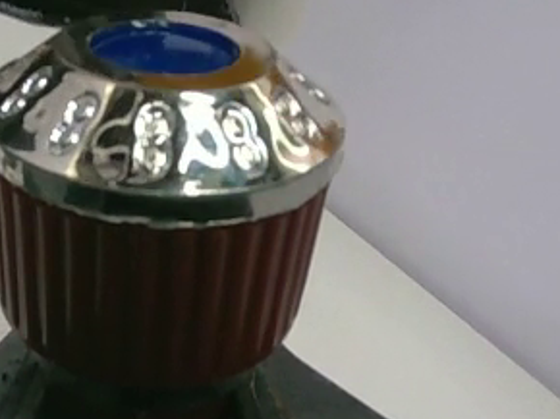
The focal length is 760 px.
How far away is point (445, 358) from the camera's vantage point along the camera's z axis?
663mm

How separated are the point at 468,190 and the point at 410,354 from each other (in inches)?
6.18

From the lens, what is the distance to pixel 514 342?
740 mm

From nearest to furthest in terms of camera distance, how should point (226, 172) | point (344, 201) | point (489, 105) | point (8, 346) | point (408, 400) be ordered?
point (226, 172) → point (8, 346) → point (408, 400) → point (489, 105) → point (344, 201)

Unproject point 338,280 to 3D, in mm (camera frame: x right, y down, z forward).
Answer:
(47, 61, 656)

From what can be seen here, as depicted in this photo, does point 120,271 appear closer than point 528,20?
Yes

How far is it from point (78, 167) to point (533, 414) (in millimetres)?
669

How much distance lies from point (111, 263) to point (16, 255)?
1.4 centimetres

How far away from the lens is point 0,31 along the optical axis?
633mm

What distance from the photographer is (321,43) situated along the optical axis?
687 mm

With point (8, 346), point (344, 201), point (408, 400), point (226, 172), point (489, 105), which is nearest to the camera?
point (226, 172)

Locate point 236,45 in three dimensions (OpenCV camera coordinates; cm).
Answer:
(-0.6, -2.1, 9.9)

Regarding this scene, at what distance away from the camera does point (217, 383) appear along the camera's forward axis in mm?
96

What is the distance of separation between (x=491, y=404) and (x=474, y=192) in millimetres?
180

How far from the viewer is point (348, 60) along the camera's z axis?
68.6cm

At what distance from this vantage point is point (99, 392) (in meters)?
0.094

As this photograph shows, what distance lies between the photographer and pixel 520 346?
0.739 m

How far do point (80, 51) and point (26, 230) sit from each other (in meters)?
0.024

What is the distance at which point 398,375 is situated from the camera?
0.610 m

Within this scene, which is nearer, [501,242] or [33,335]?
[33,335]

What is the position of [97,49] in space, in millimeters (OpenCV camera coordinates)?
(-23, -20, 92)

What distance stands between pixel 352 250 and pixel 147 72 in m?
0.623

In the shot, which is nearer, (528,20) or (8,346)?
(8,346)
